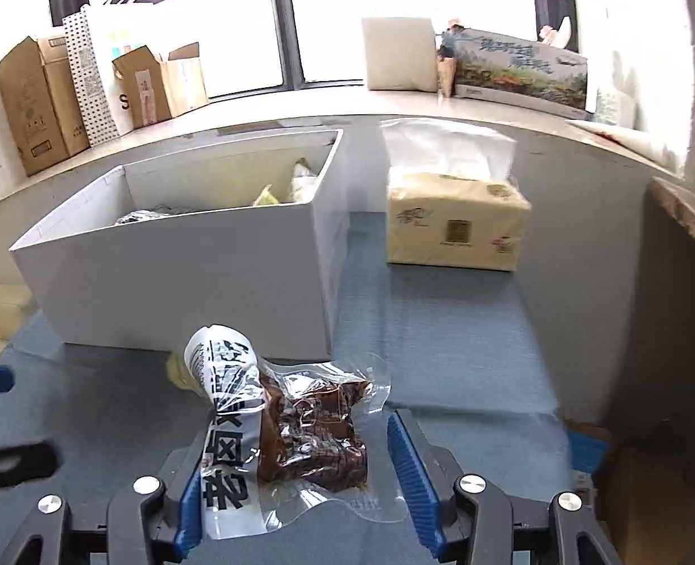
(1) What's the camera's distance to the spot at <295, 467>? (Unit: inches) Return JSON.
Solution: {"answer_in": 3.6}
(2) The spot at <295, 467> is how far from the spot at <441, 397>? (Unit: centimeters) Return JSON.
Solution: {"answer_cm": 14.6}
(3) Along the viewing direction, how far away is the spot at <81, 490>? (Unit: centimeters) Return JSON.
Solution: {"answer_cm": 14.9}
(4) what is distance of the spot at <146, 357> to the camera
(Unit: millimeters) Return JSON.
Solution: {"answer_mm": 252}
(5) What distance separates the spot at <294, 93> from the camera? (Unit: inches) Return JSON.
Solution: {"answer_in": 29.1}
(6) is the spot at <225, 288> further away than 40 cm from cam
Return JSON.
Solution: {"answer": false}
